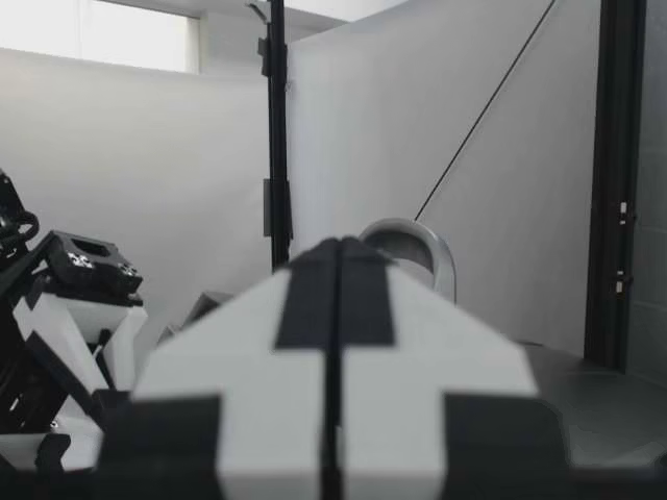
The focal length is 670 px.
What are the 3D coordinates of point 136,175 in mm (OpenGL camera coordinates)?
(-305, 131, -1040)

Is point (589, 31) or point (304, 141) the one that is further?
point (304, 141)

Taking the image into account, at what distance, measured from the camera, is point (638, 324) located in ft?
1.440

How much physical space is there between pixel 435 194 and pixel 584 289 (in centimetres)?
21.6

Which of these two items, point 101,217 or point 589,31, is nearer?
point 589,31

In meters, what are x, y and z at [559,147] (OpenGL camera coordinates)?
(0.178, 0.087, -0.516)

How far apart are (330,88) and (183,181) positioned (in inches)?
12.05

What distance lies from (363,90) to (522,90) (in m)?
0.281

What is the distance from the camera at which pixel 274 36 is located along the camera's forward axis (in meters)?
0.992

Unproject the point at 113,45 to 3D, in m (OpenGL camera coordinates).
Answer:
(-0.784, 0.773, -2.392)

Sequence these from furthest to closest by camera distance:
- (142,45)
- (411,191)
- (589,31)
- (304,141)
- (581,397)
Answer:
(142,45) → (304,141) → (411,191) → (589,31) → (581,397)

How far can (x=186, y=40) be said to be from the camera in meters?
2.485

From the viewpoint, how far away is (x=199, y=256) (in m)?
1.063

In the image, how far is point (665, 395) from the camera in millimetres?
375

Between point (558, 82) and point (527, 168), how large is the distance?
0.234 feet

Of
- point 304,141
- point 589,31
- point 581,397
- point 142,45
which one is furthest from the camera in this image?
point 142,45

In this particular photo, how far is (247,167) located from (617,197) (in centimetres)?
71.2

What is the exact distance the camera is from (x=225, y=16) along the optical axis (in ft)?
8.705

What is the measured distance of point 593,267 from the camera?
453 millimetres

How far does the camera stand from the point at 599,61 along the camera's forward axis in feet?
1.469

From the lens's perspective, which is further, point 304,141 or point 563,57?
point 304,141

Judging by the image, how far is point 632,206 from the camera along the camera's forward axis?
433mm

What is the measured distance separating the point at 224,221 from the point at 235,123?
15.7cm
